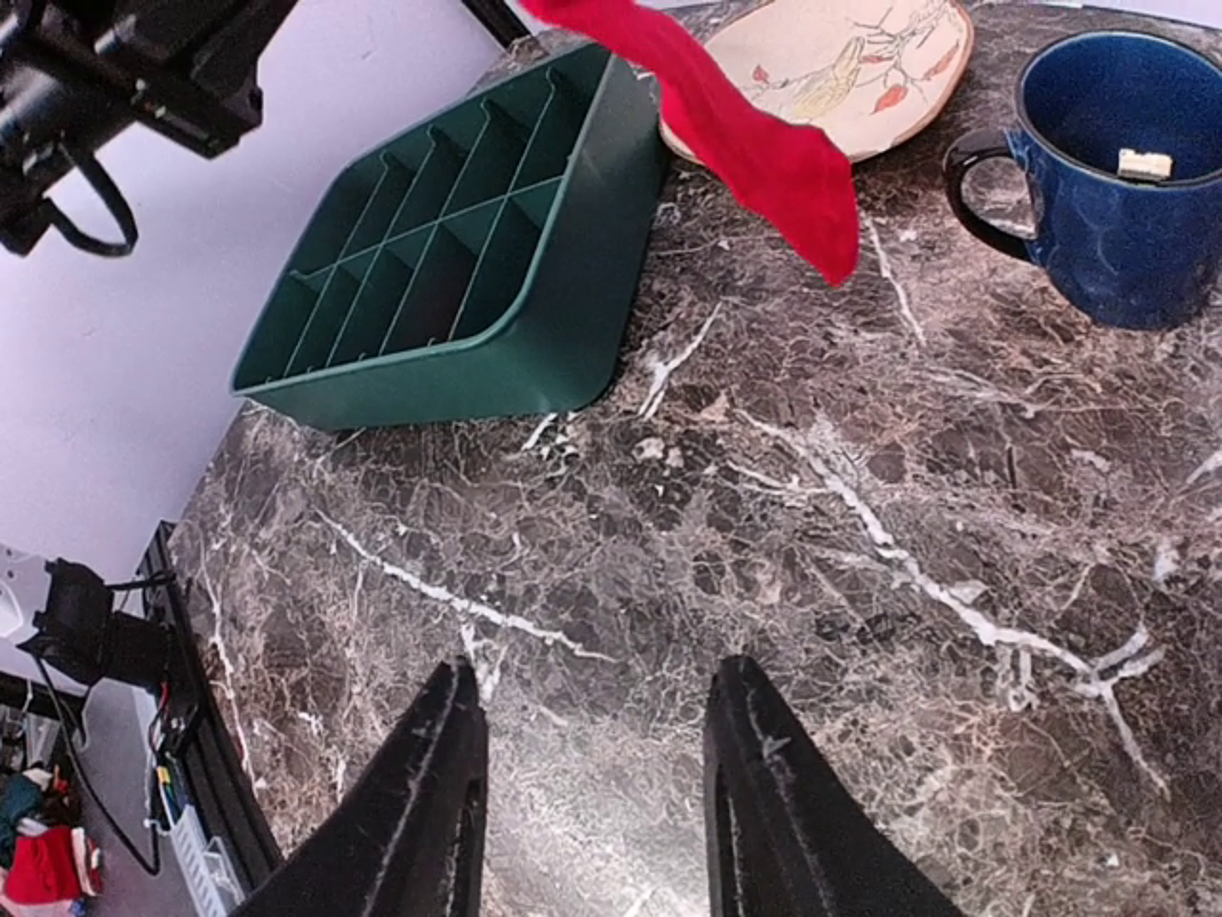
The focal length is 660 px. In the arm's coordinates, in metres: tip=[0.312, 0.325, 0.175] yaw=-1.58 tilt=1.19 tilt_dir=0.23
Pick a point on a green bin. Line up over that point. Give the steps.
Green bin: pixel (516, 195)
Where the gripper would land: (844, 749)
Error right in the picture ≈ -0.113 m
Error up in the picture ≈ 0.286 m
Picture right, in the arm's axes = (cos(yaw), sin(yaw)) = (cos(-1.58), sin(-1.58)) = (-0.009, -1.000)
Picture up, in the arm's axes = (-sin(yaw), cos(yaw)) = (1.000, -0.009)
Move = error right × picture right + error up × picture up = -0.113 × (-0.009, -1.000) + 0.286 × (1.000, -0.009) = (0.287, 0.110) m
Target = tip + move = (0.312, 0.325) + (0.287, 0.110) = (0.599, 0.435) m
Length of the move = √(0.287² + 0.110²) = 0.307 m
Lined up before moving (within 0.02 m)? 0.307 ≥ 0.02, so no
